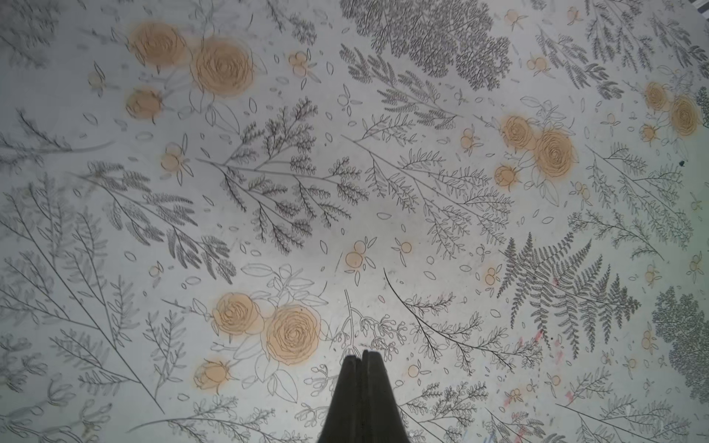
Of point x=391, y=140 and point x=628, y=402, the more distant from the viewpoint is point x=628, y=402.
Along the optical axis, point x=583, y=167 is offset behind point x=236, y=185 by 5.9 cm.
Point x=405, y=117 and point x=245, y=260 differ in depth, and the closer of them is point x=245, y=260.
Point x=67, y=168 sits 15.7 cm from the camera.
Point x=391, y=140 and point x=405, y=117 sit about 2.2 cm from each other.
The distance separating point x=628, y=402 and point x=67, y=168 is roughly 48.2 cm.
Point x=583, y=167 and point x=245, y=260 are 30.6 cm apart.
